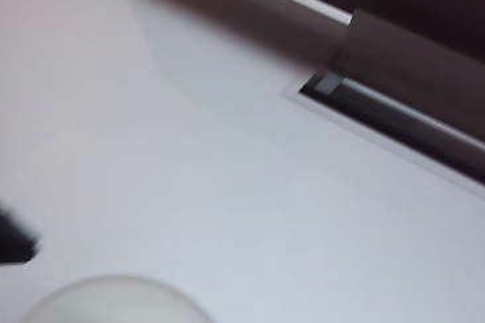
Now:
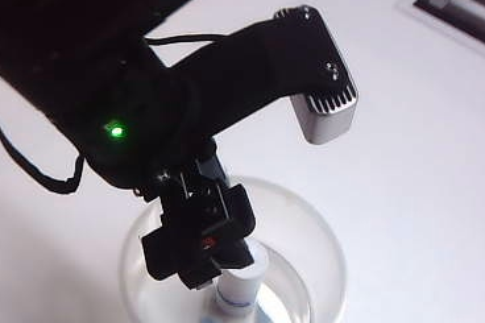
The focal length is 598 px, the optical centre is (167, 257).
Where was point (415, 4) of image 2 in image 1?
[301, 91]
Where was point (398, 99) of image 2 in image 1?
[290, 183]
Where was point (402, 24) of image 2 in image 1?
[292, 110]
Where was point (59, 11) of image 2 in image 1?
moved
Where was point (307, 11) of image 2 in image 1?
moved
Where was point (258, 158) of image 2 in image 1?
[155, 248]
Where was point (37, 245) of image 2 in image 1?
out of view
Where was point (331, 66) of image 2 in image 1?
moved
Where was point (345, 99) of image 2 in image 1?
moved
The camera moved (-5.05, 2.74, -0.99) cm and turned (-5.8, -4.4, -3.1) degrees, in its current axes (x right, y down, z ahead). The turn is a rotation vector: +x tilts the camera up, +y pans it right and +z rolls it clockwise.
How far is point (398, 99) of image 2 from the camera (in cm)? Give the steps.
In image 1: (290, 183)
Lens distortion: small
With the camera's turn undone = (290, 183) rotated by (5.8, 4.4, 3.1) degrees = (347, 127)
Parallax in x = 347 − 398 = -51 px
Pixels from centre = 347 − 167 = 180 px
Depth = (focal length × move right − pixels from centre × move ahead) / parallax = (598 × (-5.05) − 180 × (-0.99)) / (-51) = (-3019.9 − (-178.2)) / (-51) = -2841.7 / (-51) = 55.7 cm
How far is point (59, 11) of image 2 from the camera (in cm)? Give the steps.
In image 1: it moved, so can't triangulate
Depth by eye ≈ 21.6 cm
